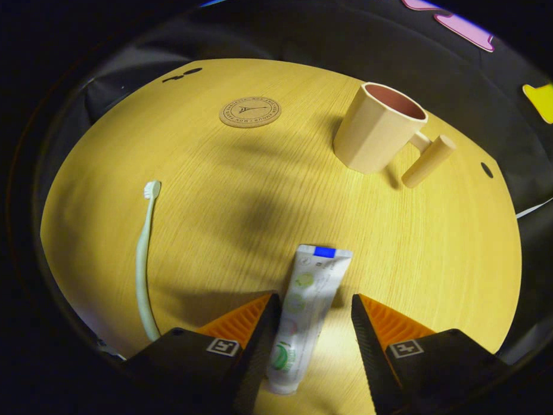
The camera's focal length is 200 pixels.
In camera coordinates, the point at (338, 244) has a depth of 16.9cm.
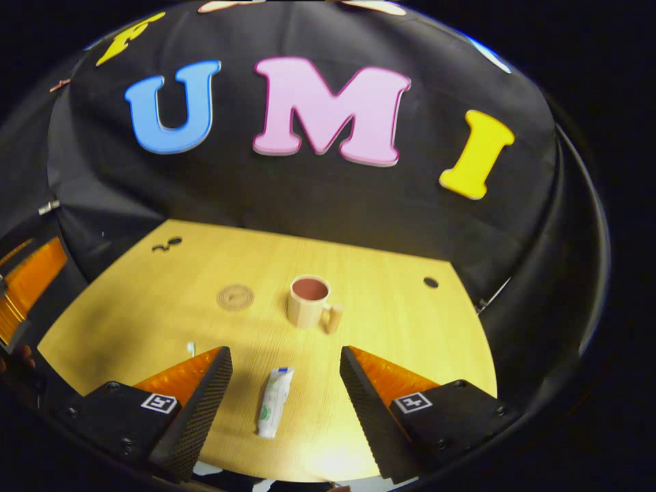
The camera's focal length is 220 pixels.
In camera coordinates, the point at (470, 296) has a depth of 58.6cm.
